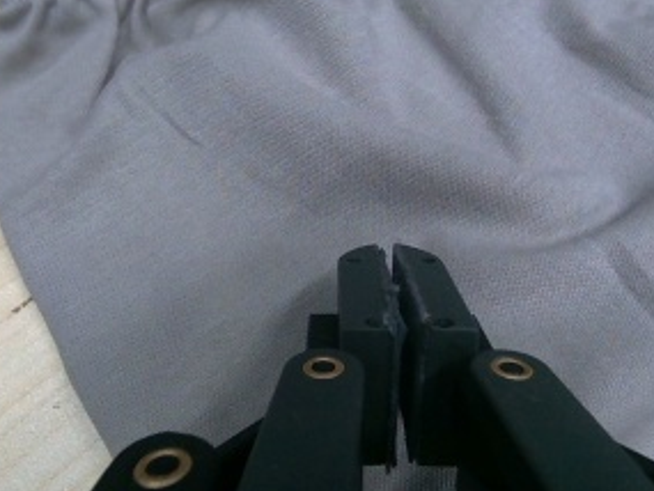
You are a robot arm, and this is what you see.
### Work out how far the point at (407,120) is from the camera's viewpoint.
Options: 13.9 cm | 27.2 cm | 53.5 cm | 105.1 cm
13.9 cm

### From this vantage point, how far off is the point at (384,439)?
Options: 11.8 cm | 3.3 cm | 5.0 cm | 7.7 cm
7.7 cm

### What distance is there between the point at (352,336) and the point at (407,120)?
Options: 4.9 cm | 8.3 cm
8.3 cm

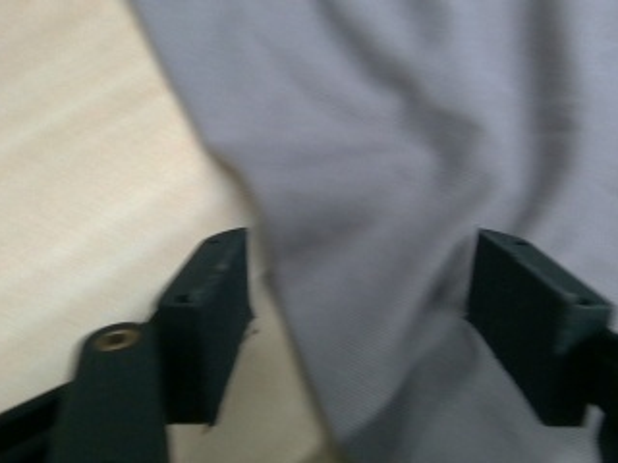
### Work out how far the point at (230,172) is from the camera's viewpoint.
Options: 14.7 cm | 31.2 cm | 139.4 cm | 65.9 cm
14.7 cm

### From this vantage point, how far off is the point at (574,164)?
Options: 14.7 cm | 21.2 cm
14.7 cm

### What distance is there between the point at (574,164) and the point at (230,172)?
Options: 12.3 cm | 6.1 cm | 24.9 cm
12.3 cm

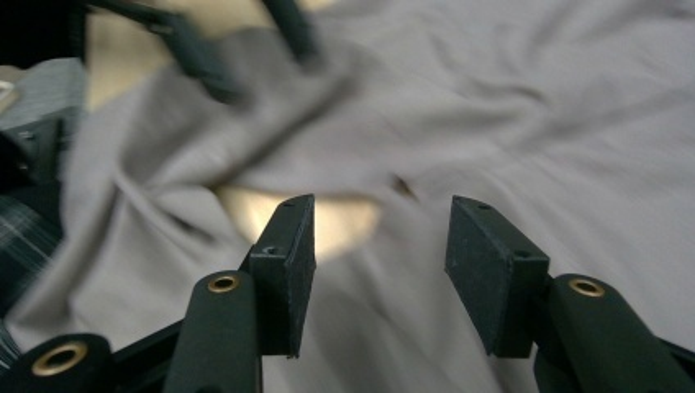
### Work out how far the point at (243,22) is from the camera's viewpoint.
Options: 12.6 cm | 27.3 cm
27.3 cm

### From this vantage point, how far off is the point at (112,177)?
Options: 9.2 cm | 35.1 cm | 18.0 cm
18.0 cm

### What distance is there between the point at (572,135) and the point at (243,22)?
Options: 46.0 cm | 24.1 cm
24.1 cm

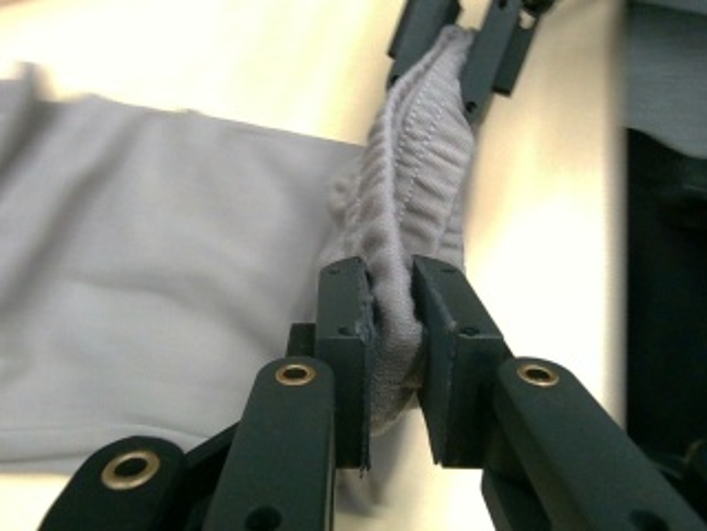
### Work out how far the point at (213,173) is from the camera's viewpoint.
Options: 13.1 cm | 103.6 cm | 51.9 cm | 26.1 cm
26.1 cm

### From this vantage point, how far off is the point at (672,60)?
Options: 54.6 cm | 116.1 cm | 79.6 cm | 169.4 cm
116.1 cm

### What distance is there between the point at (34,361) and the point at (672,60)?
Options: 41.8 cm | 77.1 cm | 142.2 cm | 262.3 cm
142.2 cm

